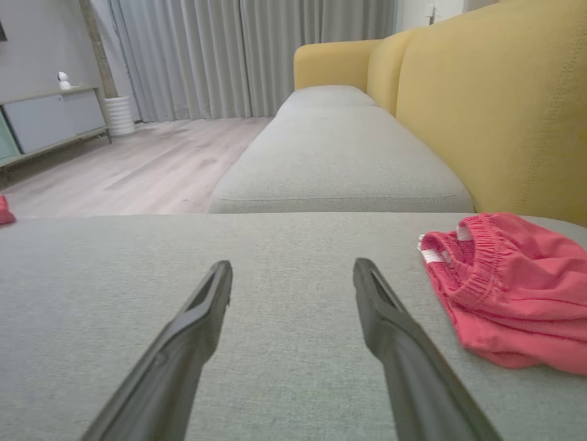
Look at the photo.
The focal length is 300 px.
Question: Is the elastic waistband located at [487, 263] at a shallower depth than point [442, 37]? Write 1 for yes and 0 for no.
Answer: 1

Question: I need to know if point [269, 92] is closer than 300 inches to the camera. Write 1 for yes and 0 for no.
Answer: 1

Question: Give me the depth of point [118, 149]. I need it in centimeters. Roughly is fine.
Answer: Point [118, 149] sits about 264 centimeters away.

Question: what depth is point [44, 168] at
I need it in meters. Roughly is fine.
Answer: 2.26 meters.

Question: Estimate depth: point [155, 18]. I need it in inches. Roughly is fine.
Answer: Looks like 133 inches.

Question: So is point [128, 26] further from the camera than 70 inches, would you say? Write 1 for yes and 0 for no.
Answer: 1

